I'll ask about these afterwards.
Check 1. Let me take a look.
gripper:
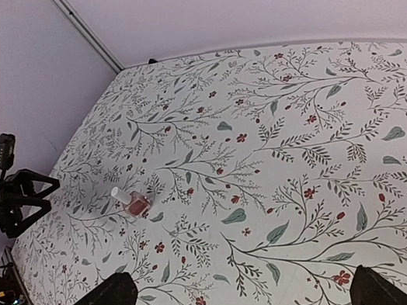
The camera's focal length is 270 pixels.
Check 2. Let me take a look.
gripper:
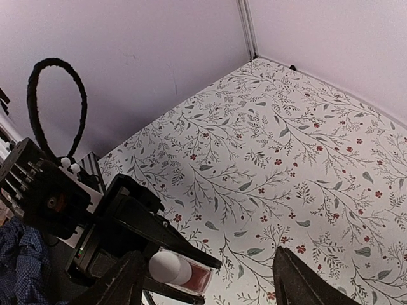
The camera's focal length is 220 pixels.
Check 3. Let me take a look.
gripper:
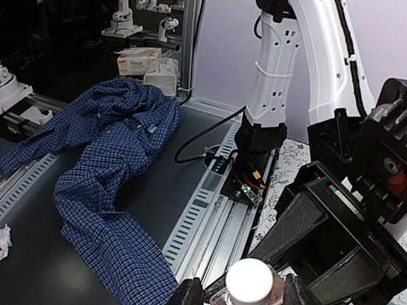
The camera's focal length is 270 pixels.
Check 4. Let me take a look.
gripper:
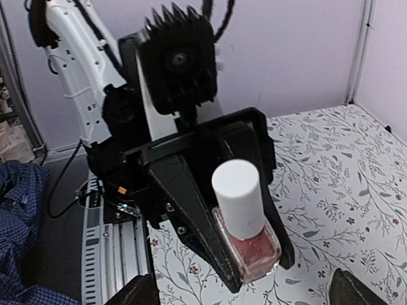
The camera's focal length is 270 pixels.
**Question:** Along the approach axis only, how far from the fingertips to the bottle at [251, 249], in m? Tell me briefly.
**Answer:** Looks like 0.017 m.

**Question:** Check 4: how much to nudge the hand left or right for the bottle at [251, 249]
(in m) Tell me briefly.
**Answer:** Approximately 0.005 m right.

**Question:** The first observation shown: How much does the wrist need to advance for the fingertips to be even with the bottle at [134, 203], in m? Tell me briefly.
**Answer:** 0.251 m more.

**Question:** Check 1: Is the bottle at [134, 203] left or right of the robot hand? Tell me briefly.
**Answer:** My answer: left.

